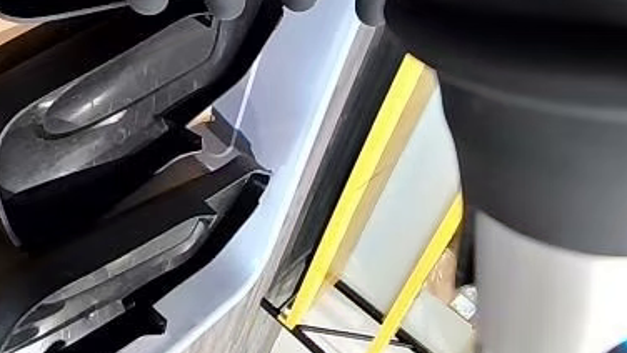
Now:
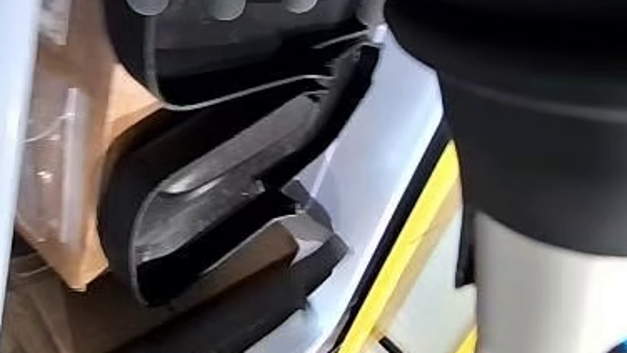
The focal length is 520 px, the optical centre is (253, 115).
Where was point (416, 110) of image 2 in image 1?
[326, 35]
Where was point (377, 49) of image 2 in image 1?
out of view
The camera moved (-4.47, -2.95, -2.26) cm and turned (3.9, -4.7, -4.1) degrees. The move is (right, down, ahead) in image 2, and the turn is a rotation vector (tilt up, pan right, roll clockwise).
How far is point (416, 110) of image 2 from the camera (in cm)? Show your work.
Same point in image 1: (326, 35)
Lens distortion: small
Corrected for the turn = (326, 35) rotated by (-3.9, 4.7, 4.1) degrees = (374, 77)
Shift in x = 374 − 416 = -42 px
Pixels from centre = 374 − 253 = 121 px
Depth = (focal length × move right − pixels from centre × move ahead) / shift = (520 × (-4.47) − 121 × (-2.26)) / (-42) = (-2324.4 − (-273.46)) / (-42) = -2050.94 / (-42) = 48.8 cm
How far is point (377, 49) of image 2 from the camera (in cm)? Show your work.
Same point in image 1: out of view, so can't triangulate
Depth by eye ≈ 49.7 cm
